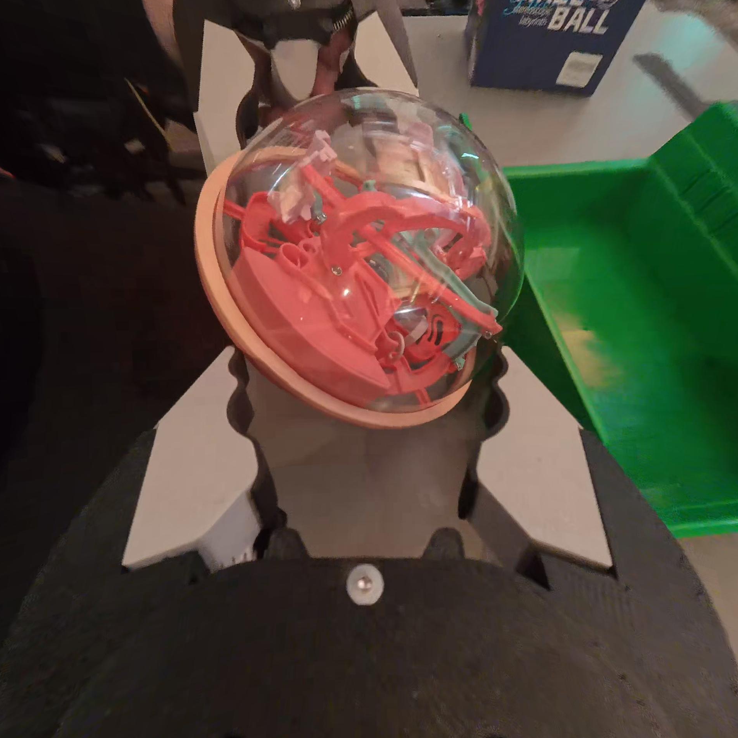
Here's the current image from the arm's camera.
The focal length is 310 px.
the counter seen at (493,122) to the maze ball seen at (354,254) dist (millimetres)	430
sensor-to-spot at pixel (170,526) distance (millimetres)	61
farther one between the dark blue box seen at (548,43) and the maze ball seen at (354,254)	dark blue box
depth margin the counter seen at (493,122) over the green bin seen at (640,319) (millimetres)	121
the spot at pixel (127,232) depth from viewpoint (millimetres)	325
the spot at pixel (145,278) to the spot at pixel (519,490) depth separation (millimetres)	240
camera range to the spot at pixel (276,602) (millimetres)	47
